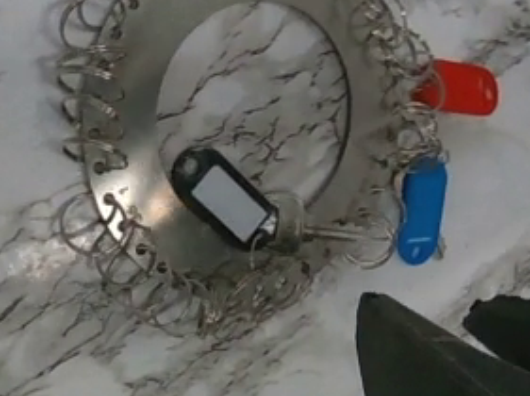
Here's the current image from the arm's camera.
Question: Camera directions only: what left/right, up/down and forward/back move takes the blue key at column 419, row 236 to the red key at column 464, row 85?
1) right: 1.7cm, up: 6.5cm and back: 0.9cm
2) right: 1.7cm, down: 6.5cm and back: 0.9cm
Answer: 1

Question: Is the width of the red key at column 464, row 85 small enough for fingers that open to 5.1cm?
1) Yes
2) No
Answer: 1

